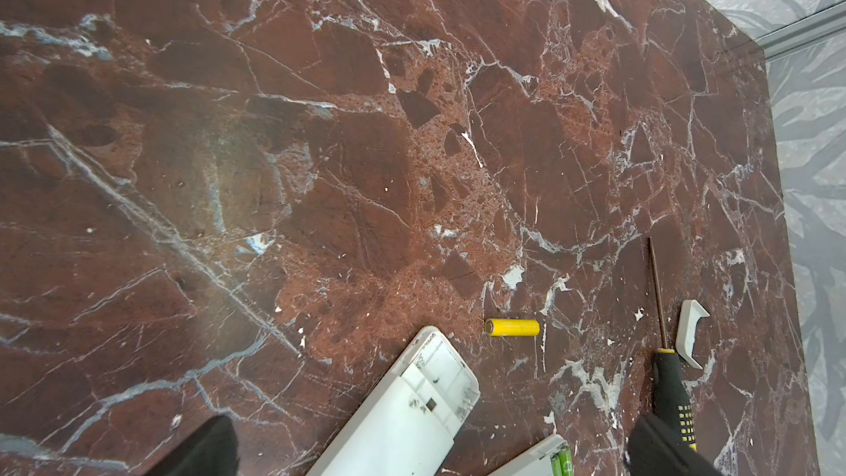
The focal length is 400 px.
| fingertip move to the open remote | 0.026 m left; 0.101 m down; 0.068 m forward. |
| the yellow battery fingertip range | 0.185 m. |
